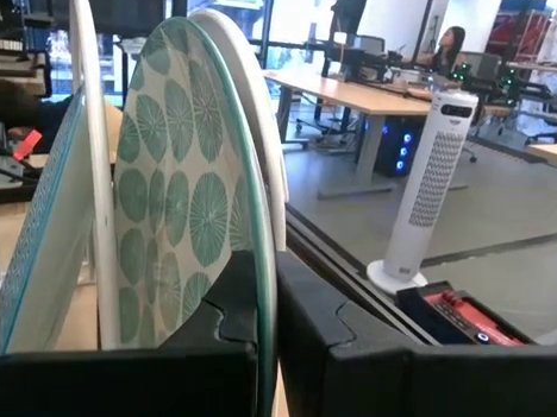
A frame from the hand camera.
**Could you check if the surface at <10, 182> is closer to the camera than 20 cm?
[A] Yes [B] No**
B

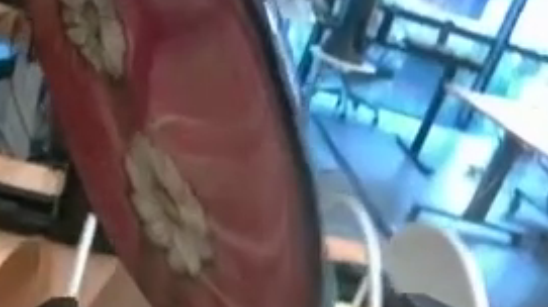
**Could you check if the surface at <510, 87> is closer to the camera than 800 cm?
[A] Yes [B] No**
A

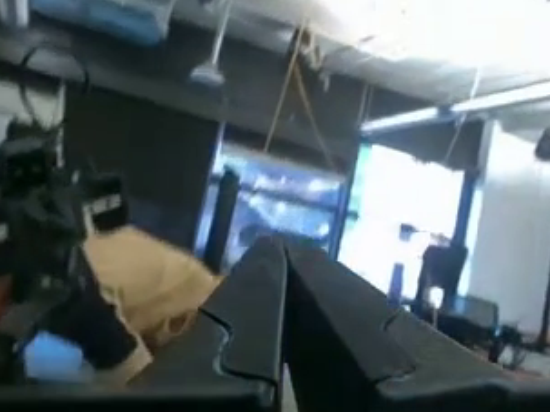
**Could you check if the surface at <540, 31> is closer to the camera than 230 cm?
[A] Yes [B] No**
B

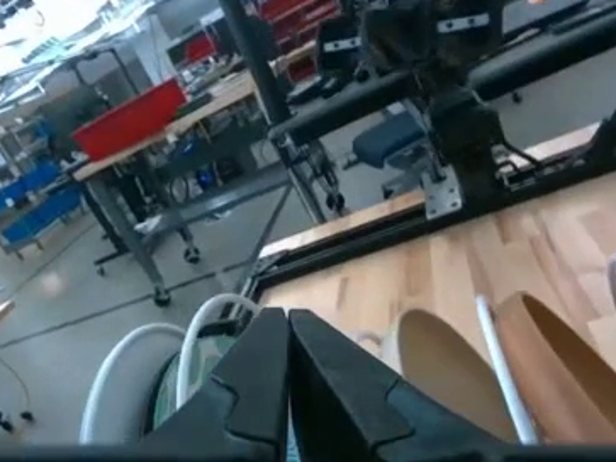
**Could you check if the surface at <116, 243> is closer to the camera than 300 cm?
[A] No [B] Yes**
A

